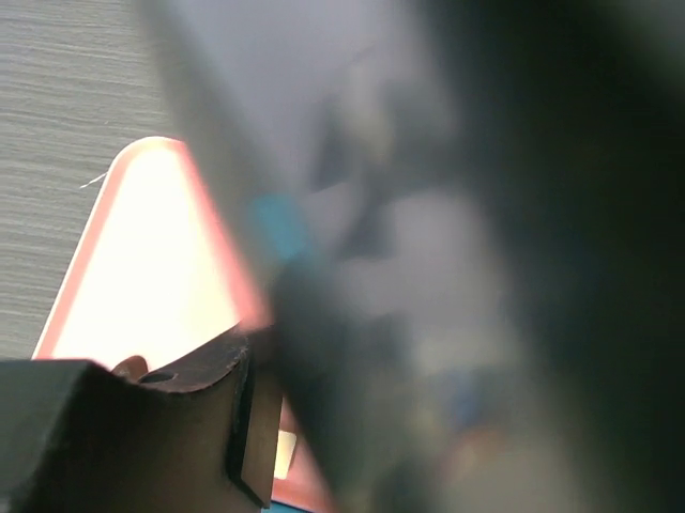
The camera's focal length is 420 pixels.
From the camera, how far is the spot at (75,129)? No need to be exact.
14 inches.

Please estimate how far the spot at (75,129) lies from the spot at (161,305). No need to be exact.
Close to 7 inches.

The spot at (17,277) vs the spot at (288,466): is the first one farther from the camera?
yes

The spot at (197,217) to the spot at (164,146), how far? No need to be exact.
Around 3 inches, point to point.

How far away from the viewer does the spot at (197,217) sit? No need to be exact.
12 inches, roughly.

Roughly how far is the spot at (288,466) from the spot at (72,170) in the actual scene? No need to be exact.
I get 11 inches.

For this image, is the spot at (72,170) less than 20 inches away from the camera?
yes

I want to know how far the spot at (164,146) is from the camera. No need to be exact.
Maybe 13 inches.

